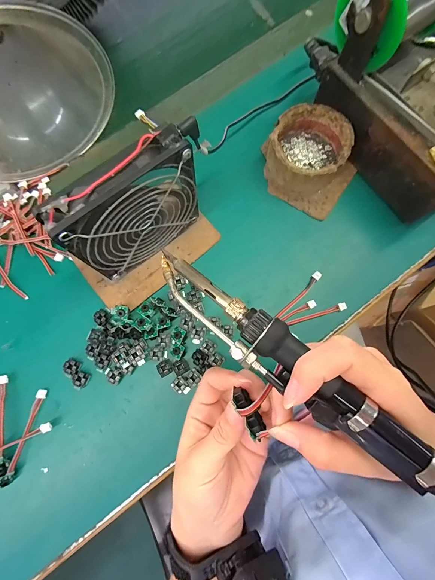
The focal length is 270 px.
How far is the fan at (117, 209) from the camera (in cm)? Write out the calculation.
Edge pixels: (47, 235), (200, 133)
True size ~ 16.5 cm
Apparent size = sqrt((200 - 47)**2 + (235 - 133)**2) = 184 px
Distance = focal length * true size / apparent size = 270 * 16.5 / 184 = 24.2 cm
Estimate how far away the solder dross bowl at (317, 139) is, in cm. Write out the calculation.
Edge pixels: (270, 139), (354, 139)
True size ~ 9.4 cm
Apparent size = 354 - 270 = 84 px
Distance = focal length * true size / apparent size = 270 * 9.4 / 84 = 30.2 cm
